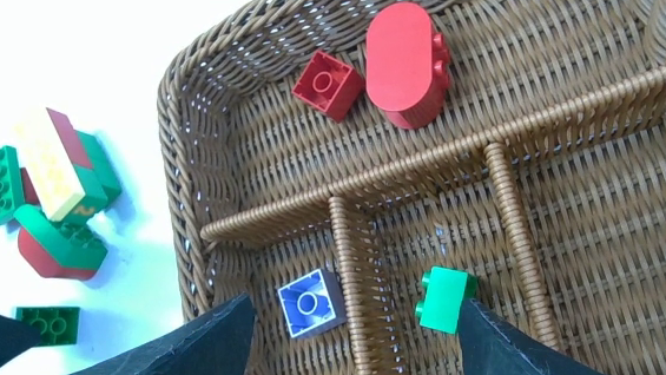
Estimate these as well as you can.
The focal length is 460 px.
Across the image, toward the yellow brick at 43,153, which way does the green lego at 448,285 need to go? Left or right?
left
is the green brick at 2,183 on the right of the claw?
no
Which is it for the green brick at 2,183 to reach the green lego at 448,285: farther from the camera, or closer to it?
closer
Relative to the green brick at 2,183, is the green lego at 448,285 up or down in the image?
down
